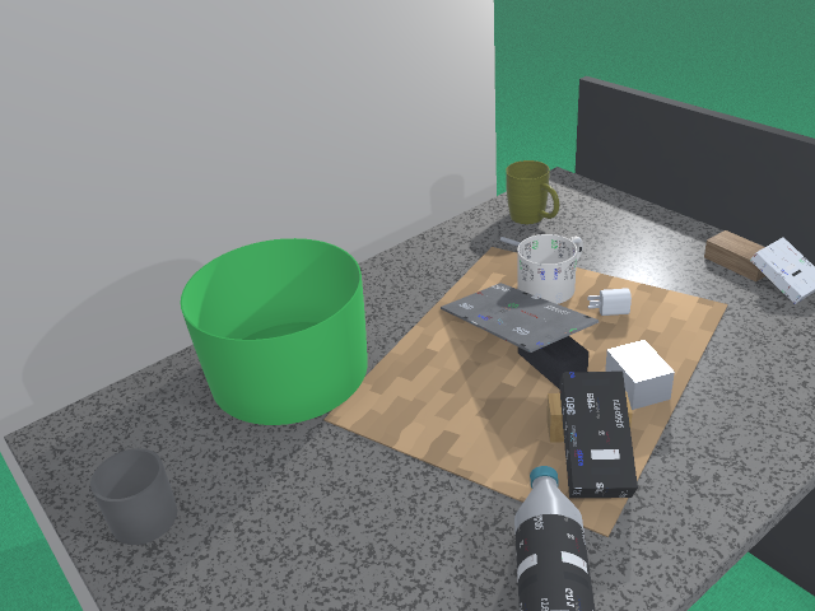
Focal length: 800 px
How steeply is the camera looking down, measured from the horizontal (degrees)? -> 35 degrees
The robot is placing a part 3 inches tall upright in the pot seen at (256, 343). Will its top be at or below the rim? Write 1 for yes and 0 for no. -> 1
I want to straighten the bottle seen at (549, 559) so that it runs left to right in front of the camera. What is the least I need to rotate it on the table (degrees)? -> 86 degrees
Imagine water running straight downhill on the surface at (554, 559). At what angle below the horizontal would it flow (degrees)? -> 1 degree
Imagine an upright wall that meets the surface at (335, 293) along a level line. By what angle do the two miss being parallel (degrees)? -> 3 degrees
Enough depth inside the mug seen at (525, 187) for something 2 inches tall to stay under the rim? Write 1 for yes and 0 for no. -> 1
